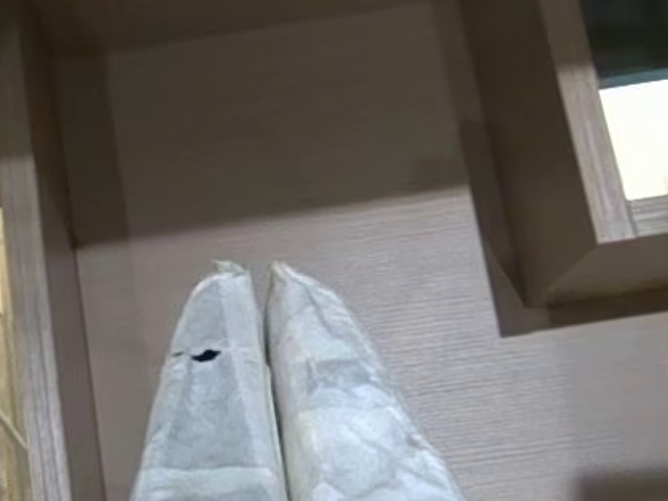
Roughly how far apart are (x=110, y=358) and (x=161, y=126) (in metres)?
0.141

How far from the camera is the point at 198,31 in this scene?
62.3 cm

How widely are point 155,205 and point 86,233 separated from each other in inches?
1.68

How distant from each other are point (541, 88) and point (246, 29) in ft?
0.613

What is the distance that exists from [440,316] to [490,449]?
0.252 ft

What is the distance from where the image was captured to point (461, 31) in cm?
63.9

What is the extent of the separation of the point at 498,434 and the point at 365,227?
0.136 metres

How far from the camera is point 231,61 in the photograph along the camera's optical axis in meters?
0.621

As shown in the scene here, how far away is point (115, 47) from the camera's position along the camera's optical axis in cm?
61.5

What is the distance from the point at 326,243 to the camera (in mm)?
592

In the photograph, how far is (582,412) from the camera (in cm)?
57.8

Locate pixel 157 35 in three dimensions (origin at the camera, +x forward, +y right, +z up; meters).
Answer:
(0.615, -0.107, 0.125)

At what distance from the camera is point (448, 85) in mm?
631

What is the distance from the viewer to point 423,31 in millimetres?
641

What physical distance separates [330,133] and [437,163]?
0.063 meters

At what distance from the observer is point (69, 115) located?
0.597 metres

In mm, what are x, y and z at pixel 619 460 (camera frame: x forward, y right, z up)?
(572, 148, -114)

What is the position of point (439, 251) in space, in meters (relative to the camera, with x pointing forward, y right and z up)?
(0.599, 0.055, -0.003)
